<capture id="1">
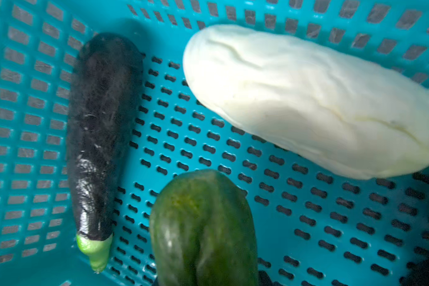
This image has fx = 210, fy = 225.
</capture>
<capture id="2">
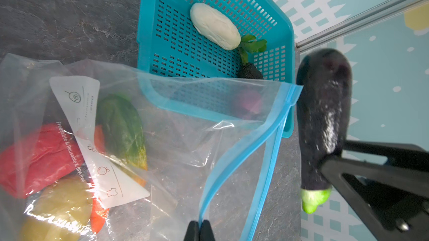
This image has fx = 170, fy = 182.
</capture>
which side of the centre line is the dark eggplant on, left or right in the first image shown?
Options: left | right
left
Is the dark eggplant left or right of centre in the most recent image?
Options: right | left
right
